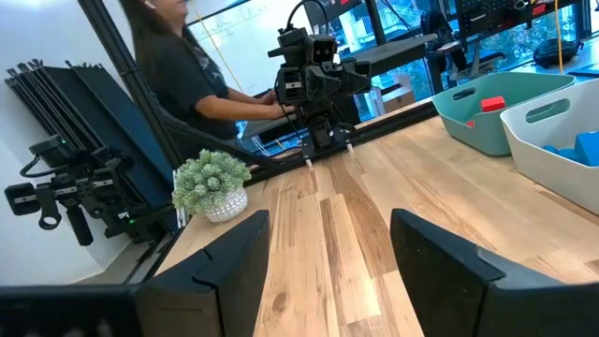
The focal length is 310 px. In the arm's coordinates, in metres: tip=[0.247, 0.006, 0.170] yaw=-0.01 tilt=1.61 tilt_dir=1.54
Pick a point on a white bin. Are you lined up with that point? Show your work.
White bin: at (546, 122)
Where the gripper would land if lowered vertically: below the image
Error right in the image ≈ 0.291 m
Error up in the image ≈ 0.310 m
Image right, in the arm's axes = (cos(yaw), sin(yaw)) = (cos(-0.01), sin(-0.01)) = (1.000, -0.010)
Image up, in the arm's axes = (-sin(yaw), cos(yaw)) = (0.010, 1.000)
Move = error right * image right + error up * image up = 0.291 * (1.000, -0.010) + 0.310 * (0.010, 1.000) = (0.294, 0.307) m
Target = tip + move = (0.247, 0.006) + (0.294, 0.307) = (0.541, 0.313) m
Length of the move = sqrt(0.294^2 + 0.307^2) = 0.425 m
Lined up (within 0.02 m)? 0.425 >= 0.02, so no
